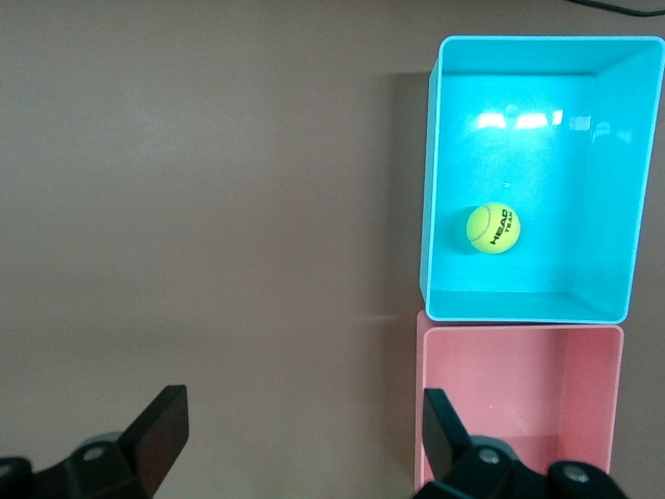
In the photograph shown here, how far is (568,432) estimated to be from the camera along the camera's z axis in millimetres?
587

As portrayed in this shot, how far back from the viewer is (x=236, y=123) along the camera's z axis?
0.549 meters

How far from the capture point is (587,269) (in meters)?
0.540

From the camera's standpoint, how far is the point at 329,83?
53.7 cm

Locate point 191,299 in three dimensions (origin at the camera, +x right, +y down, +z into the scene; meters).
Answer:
(-0.211, 0.072, 0.591)

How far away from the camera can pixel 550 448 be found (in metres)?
0.612

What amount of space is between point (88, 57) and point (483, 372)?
2.338 feet

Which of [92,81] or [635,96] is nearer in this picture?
[635,96]

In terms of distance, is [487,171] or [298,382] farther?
[298,382]

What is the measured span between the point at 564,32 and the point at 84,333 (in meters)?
0.798

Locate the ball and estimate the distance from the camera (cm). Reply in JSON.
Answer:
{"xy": [493, 227], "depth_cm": 49.6}

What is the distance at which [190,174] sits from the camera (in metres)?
0.562

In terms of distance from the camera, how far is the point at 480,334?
0.586 m

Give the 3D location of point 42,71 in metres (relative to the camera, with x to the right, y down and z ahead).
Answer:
(-0.400, -0.246, 0.545)

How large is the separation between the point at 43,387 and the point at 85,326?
0.126m

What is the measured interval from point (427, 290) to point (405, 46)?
321mm

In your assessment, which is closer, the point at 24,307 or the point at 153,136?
the point at 153,136

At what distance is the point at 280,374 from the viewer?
1.988 feet
